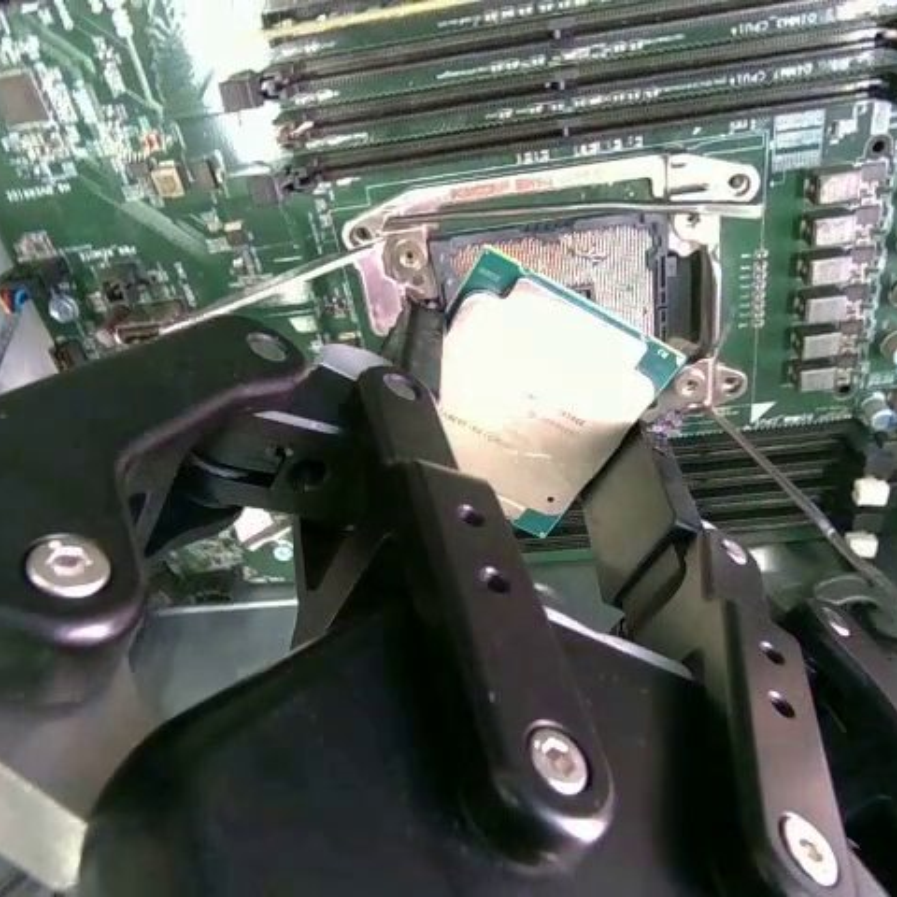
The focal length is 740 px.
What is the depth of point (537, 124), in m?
0.169
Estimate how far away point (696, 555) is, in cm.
11.8
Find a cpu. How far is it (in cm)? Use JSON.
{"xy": [539, 404], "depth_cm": 14.7}
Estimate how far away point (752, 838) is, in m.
0.066
